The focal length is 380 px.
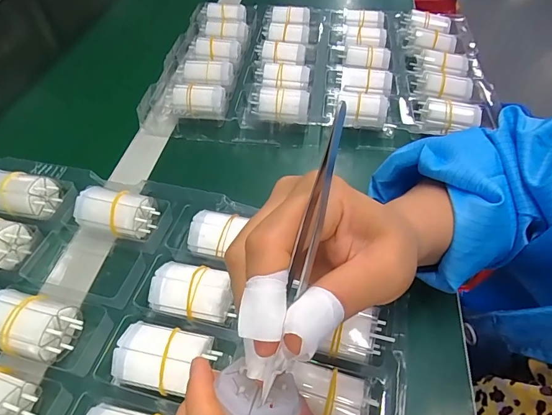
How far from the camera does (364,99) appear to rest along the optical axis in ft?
1.37

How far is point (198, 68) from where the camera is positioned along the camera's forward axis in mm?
470

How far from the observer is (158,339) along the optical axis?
0.25 metres

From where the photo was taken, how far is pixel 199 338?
0.843 feet

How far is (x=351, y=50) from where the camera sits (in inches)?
19.26

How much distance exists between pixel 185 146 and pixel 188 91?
6.1 centimetres

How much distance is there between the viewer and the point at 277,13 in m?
0.56

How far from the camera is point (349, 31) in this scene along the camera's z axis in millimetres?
540

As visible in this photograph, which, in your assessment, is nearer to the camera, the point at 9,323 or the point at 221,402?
the point at 221,402

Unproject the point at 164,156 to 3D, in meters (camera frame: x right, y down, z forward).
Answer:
(-0.130, -0.060, 0.449)

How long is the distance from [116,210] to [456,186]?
0.871ft

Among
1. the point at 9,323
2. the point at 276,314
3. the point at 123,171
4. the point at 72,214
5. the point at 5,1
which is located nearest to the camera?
the point at 276,314

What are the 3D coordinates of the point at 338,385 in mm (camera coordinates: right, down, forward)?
(38, 108, 231)

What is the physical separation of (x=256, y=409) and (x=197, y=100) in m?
0.35

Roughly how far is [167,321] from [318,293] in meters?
0.16

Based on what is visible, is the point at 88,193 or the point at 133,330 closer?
the point at 133,330

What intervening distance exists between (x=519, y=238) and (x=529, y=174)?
48mm

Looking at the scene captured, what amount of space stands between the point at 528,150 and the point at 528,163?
0.01 m

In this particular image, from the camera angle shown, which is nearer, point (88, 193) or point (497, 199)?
point (497, 199)

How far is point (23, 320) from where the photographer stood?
257mm

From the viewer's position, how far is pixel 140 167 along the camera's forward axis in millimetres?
455

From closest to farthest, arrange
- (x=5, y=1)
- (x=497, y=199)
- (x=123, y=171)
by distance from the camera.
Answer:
1. (x=497, y=199)
2. (x=123, y=171)
3. (x=5, y=1)

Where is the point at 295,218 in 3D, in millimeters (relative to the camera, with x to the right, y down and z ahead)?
(8, 5, 154)
